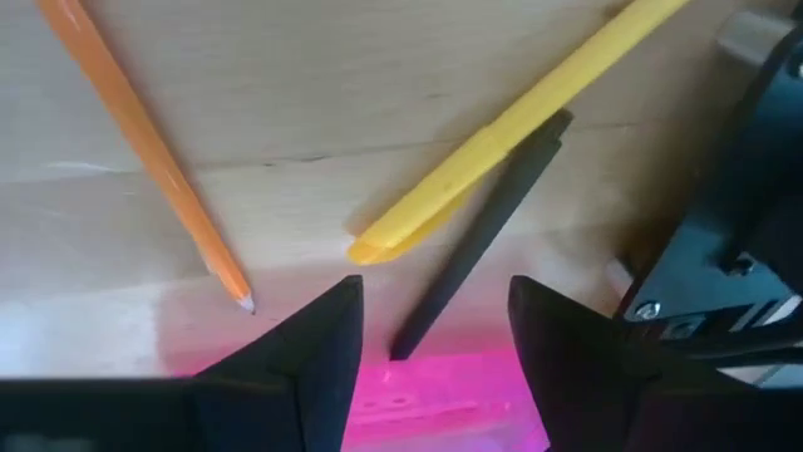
Does a tool sliding straight from the yellow pen @ x=424, y=209 to the orange pencil @ x=70, y=24 move toward the image's left edge?

Yes.

Looking at this photo, which side of the orange pencil @ x=70, y=24 holds the yellow pen @ x=424, y=209, right or left?

Right.

By the rule that equal-sized things look smaller with distance, which of two equal-sized objects at these positions would seem smallest, the yellow pen @ x=424, y=209 or the orange pencil @ x=70, y=24?

The yellow pen.

